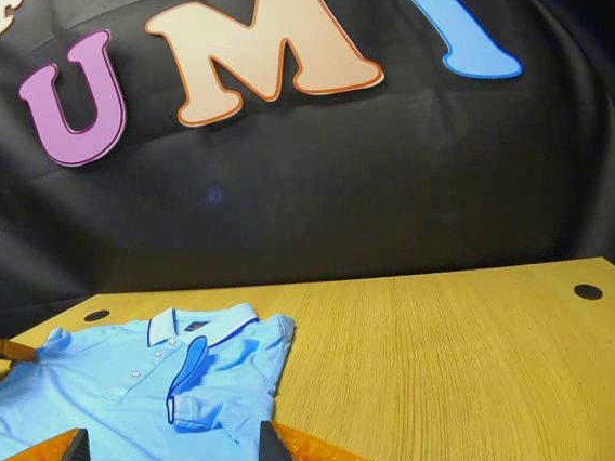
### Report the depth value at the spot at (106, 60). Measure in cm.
54.2 centimetres

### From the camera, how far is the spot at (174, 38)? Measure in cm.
53.7 centimetres

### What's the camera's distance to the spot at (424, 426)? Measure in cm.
23.0 centimetres

